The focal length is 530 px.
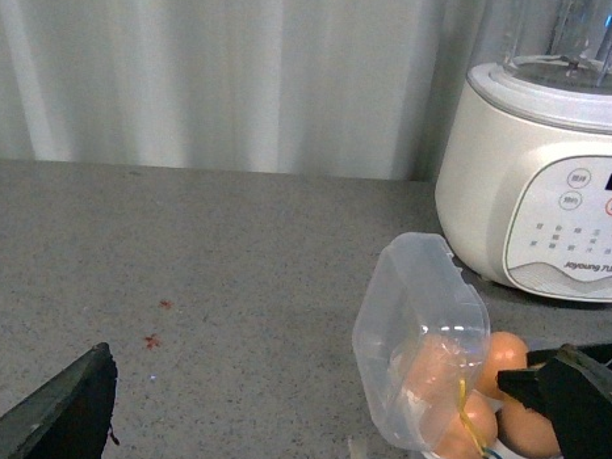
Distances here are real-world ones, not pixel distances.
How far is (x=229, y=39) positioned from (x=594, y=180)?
434 millimetres

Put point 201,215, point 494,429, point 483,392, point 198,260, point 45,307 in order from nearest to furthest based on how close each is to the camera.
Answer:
1. point 494,429
2. point 483,392
3. point 45,307
4. point 198,260
5. point 201,215

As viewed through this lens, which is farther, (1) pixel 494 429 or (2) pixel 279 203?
(2) pixel 279 203

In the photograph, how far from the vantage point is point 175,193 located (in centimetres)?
64.4

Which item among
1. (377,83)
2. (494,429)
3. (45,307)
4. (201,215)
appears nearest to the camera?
(494,429)

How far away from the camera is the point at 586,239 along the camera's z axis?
43.2cm

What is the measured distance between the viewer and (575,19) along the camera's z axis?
0.48 m

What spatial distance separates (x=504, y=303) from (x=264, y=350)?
0.756 ft

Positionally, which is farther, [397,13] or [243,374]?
[397,13]

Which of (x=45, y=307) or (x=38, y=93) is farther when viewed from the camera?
(x=38, y=93)

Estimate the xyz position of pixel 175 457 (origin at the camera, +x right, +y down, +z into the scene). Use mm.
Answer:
(-81, 142, 316)

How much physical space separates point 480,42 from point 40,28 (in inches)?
19.94

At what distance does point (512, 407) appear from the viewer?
0.993ft

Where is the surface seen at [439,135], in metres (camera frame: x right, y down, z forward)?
(0.172, -0.121, 0.693)

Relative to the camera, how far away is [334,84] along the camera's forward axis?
2.181 ft

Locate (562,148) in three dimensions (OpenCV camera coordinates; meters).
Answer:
(0.191, -0.060, 0.401)

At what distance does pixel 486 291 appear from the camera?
49.8cm

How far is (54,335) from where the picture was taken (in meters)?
0.40

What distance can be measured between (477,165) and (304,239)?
0.19 m

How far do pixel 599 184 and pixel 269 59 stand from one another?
401 mm

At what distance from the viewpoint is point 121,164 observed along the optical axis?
0.71 m

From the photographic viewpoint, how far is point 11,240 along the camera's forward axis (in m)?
0.52

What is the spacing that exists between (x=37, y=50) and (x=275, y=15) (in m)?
0.30
